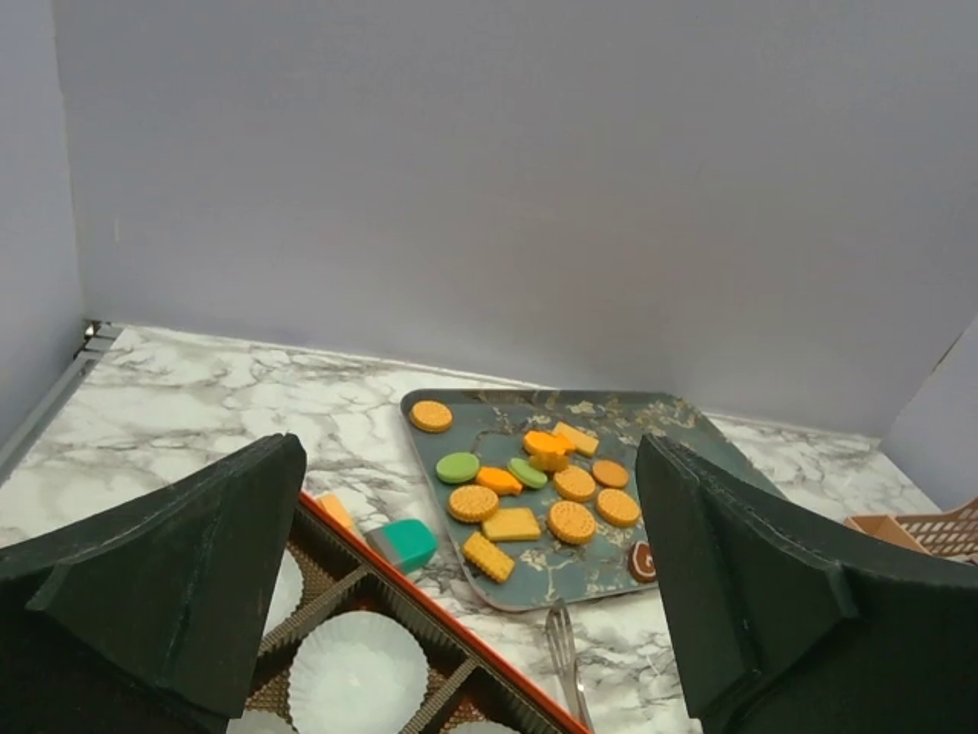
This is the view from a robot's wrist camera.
I need the approach-axis distance from the fingertips to the paper cup seen at [358, 679]. Answer in millimetres.
23mm
Determine whether the paper cup seen at [358, 679] is positioned to the right of the gripper in the frame.
no
